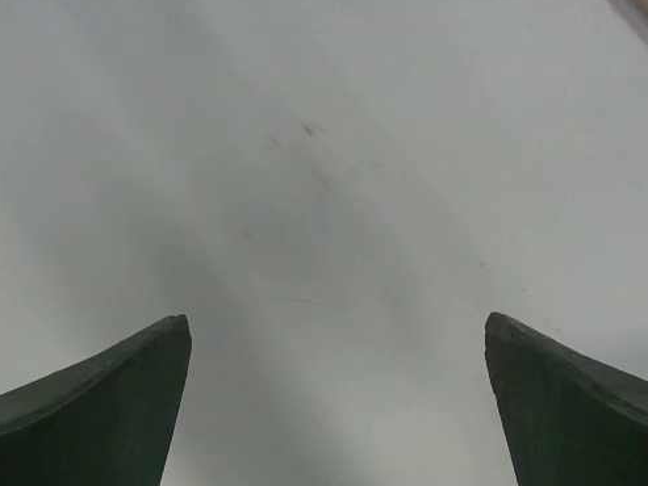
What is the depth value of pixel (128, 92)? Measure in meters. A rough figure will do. 0.33 meters.
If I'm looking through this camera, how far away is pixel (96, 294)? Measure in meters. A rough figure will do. 0.33 meters.
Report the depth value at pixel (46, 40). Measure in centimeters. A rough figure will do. 34 centimeters.
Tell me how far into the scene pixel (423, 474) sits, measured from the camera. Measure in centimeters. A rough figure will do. 29 centimeters.
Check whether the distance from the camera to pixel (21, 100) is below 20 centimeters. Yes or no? No.
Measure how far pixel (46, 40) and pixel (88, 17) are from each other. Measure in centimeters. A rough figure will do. 3 centimeters.
